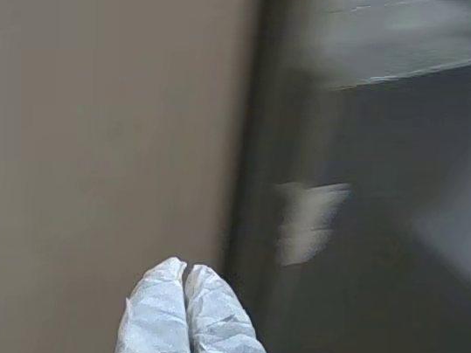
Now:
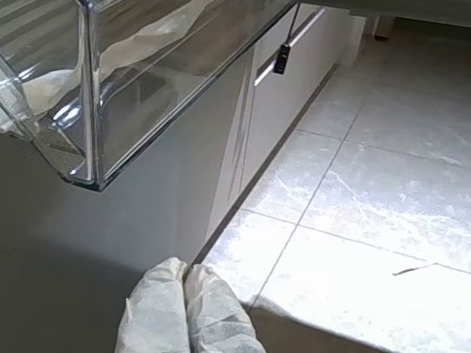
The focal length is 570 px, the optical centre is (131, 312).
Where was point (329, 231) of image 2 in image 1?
out of view
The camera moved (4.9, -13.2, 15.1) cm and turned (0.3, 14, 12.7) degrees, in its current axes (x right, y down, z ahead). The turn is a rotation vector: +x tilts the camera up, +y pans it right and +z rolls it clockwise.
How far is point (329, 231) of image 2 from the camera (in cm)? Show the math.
Same point in image 1: out of view, so can't triangulate
Depth ≈ 164.7 cm
